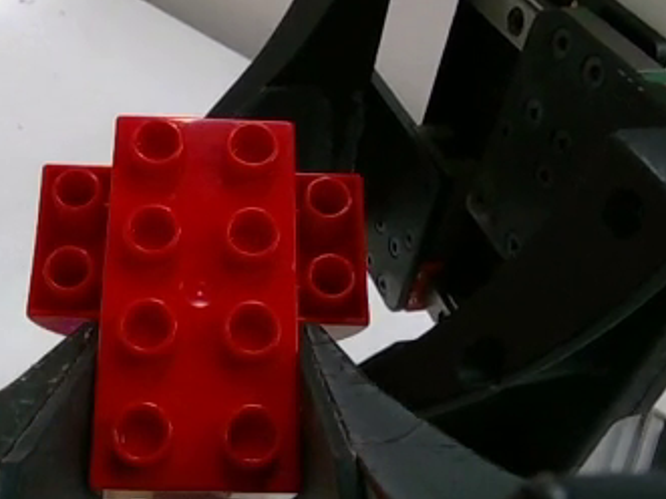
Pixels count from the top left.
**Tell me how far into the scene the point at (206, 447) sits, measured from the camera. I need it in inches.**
Roughly 4.5in.

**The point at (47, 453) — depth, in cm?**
Roughly 9.0cm.

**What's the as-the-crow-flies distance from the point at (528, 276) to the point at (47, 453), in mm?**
Roughly 85mm.

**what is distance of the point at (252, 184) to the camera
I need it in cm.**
Roughly 13.4cm.

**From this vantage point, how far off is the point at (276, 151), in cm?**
Roughly 13.4cm.

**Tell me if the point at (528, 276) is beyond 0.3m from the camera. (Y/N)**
N.

